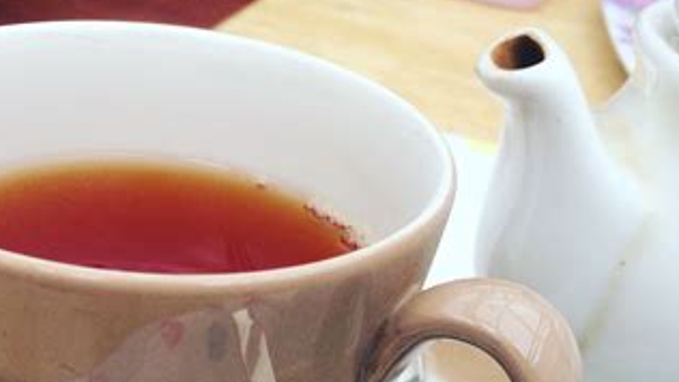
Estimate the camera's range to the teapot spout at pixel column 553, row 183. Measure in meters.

0.427 m.

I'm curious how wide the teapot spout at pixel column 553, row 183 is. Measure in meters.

0.033 m.

